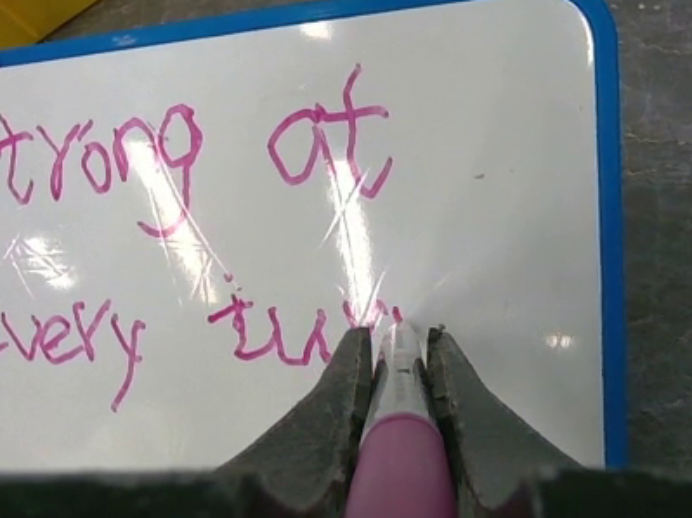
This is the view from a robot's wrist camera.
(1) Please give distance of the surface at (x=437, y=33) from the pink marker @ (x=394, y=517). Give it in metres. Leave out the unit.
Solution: 0.147
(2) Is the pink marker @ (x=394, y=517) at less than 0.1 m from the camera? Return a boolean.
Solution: True
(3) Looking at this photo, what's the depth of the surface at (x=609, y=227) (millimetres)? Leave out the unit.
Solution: 178
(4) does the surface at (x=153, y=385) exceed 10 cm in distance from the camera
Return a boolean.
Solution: True
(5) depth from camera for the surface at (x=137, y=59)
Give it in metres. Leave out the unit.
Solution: 0.228
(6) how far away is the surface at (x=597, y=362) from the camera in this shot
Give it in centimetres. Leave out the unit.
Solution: 19.0
